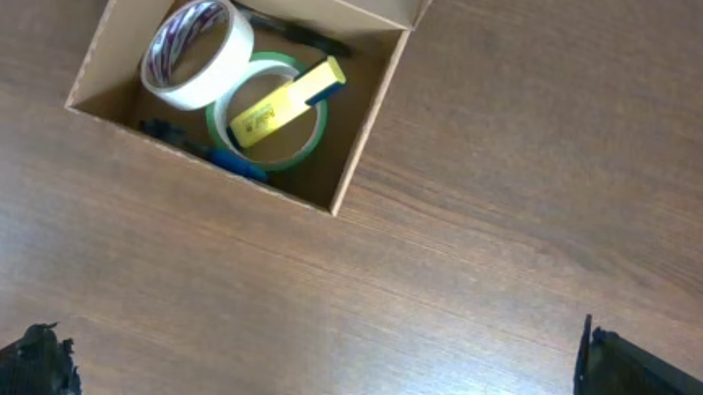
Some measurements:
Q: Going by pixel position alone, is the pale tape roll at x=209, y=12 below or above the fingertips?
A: The pale tape roll at x=209, y=12 appears above the fingertips in the image.
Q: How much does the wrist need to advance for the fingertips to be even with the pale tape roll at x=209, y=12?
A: It's 14.2 inches.
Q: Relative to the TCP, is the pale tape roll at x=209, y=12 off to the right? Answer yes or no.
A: No.
